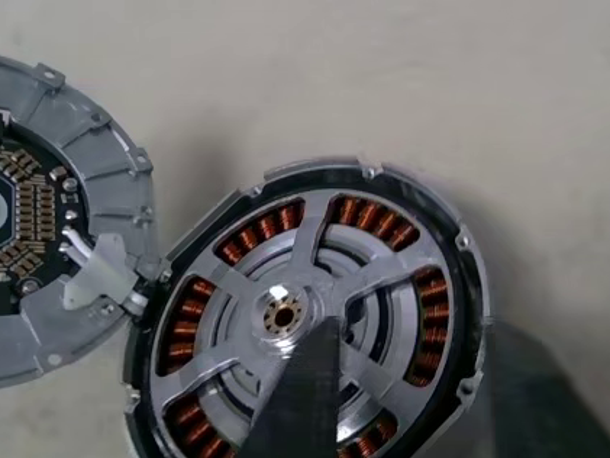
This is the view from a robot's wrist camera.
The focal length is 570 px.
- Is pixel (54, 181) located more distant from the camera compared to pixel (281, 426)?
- yes
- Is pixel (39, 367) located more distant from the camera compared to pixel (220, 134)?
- no
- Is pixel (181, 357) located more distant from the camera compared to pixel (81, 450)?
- no
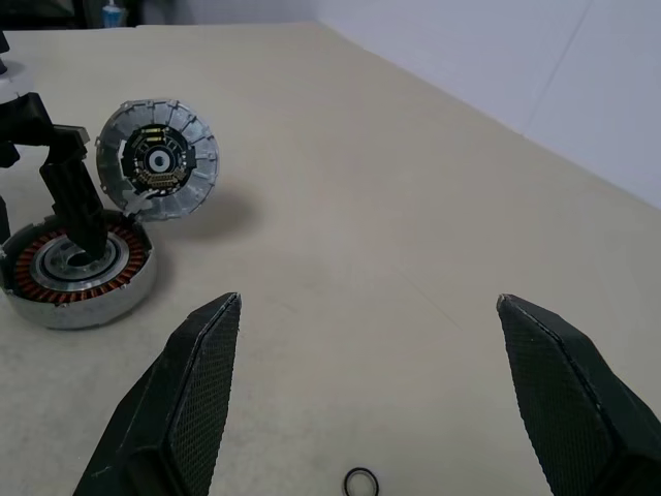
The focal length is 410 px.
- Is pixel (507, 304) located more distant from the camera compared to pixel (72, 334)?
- no
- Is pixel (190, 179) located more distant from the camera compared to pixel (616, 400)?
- yes
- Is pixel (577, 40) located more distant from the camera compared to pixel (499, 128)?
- no
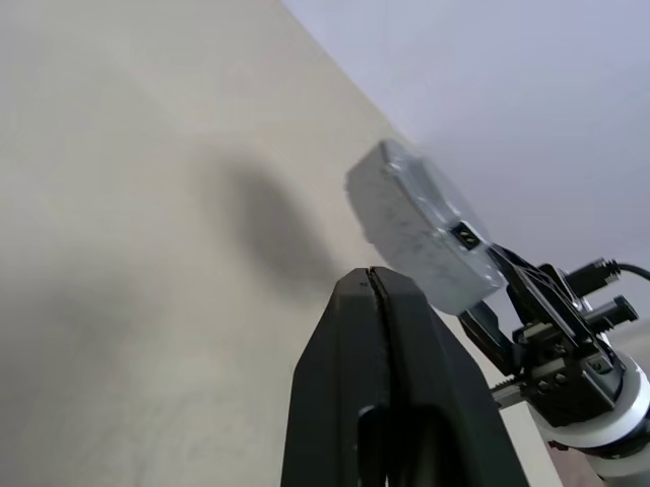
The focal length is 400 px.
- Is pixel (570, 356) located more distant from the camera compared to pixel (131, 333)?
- yes
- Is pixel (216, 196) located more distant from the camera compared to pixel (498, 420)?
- yes
